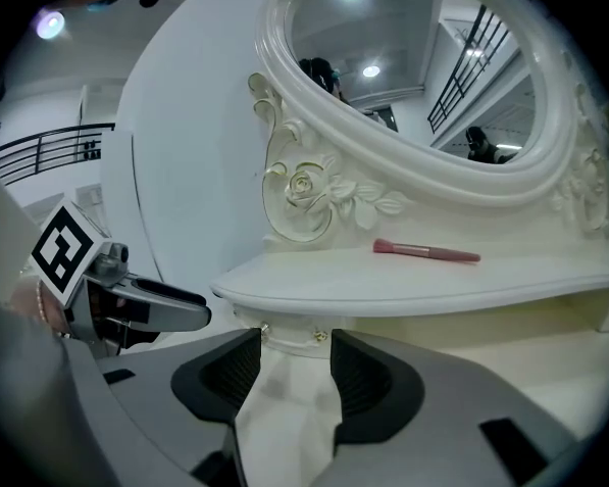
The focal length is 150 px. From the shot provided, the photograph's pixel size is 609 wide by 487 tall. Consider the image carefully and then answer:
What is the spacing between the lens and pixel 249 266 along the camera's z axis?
0.23 meters

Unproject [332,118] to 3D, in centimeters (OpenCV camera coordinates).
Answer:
(3.6, -15.7, 16.7)

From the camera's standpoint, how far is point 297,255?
0.786 feet

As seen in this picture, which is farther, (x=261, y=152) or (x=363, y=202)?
(x=261, y=152)

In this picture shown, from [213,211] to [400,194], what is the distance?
424 millimetres

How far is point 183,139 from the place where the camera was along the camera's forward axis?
0.37 m

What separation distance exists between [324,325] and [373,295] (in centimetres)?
5.6

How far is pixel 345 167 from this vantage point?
19.4 cm

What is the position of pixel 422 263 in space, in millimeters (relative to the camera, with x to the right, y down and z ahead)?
(116, 18, 130)

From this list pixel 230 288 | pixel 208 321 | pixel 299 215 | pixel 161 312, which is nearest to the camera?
pixel 161 312

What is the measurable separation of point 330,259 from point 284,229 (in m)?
0.10

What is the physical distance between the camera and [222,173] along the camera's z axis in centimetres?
33.3

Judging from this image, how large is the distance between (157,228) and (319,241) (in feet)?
3.00

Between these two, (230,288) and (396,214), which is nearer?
(230,288)

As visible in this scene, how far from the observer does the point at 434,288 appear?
9.1 cm

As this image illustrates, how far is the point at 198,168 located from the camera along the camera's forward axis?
371 millimetres

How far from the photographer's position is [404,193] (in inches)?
6.66

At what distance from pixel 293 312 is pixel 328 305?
31 millimetres

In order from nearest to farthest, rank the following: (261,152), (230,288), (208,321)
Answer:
(208,321), (230,288), (261,152)

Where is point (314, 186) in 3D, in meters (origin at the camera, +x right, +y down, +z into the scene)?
(0.013, -0.075, 0.196)

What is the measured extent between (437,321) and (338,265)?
14.7 cm

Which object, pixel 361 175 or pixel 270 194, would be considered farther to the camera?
pixel 270 194

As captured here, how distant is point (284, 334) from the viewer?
0.496 ft
